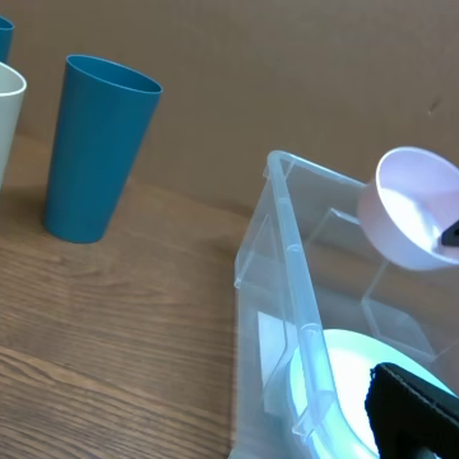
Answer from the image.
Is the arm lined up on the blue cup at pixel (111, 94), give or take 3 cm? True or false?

False.

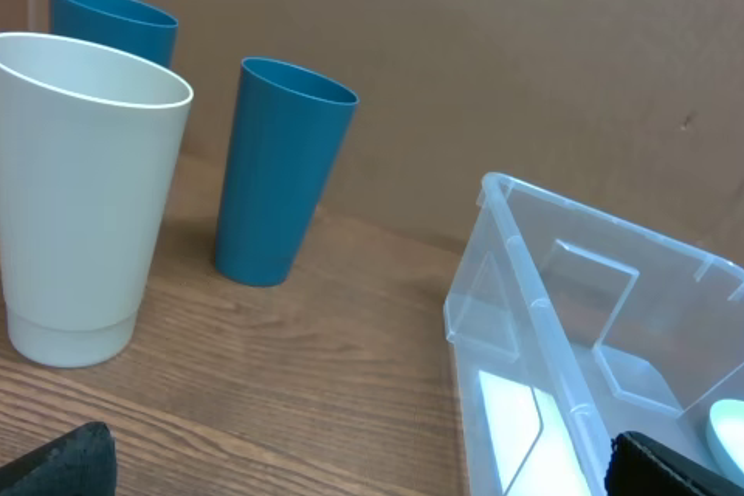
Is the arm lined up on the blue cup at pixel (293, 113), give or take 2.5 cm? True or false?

False.

